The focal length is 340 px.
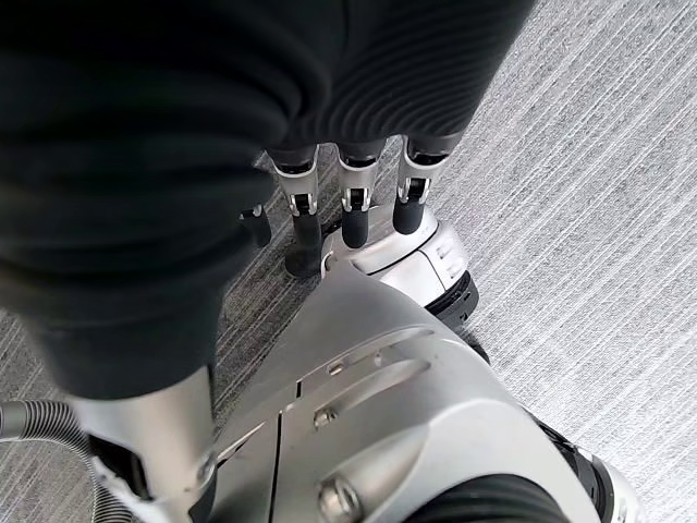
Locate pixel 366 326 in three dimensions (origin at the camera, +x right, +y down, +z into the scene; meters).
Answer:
(0.019, 0.026, 0.186)

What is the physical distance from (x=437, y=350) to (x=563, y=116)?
57.7 centimetres

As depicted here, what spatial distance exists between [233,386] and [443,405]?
0.60 metres

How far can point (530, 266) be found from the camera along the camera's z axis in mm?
587

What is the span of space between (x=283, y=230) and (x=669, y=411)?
0.80 metres

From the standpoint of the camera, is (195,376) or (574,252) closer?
(195,376)

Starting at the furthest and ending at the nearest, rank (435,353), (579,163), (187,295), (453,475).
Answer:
(579,163) > (435,353) > (453,475) > (187,295)

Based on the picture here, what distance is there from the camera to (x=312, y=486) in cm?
10.7

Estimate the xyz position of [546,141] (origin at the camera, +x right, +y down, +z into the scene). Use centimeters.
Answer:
(33.7, -21.7, 54.2)

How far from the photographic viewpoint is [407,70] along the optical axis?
79 millimetres

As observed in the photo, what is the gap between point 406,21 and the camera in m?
0.07

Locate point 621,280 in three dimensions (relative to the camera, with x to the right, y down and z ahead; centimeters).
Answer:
(49.7, 0.3, 59.1)

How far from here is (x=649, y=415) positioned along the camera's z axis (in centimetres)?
65.1

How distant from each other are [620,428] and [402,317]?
0.75 meters

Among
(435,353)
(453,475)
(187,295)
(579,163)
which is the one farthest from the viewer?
(579,163)

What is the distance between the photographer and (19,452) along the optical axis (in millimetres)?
629

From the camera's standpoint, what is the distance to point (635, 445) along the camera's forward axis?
667 mm

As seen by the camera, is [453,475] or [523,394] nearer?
[453,475]

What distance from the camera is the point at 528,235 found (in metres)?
0.58

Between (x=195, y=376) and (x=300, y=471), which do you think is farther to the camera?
(x=300, y=471)

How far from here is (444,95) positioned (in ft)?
0.30

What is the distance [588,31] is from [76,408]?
0.73 meters

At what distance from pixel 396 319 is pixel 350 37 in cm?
13.6
